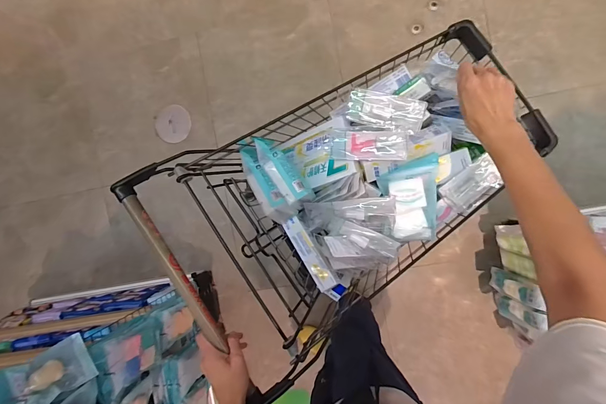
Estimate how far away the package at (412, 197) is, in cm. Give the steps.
Endpoints: (409, 161), (409, 242)
Real size ≈ 17.1 cm
Size in pixels = 242 − 161 = 81 px
Focal length ≈ 320 px
Depth = focal length × real size / size in pixels = 320 × 17.1 / 81 = 67.6 cm
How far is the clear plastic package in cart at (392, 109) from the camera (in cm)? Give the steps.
Endpoints: (346, 104), (424, 120)
Real size ≈ 16.0 cm
Size in pixels = √((424 − 346)² + (120 − 104)²) = 80 px
Depth = focal length × real size / size in pixels = 320 × 16.0 / 80 = 64.0 cm
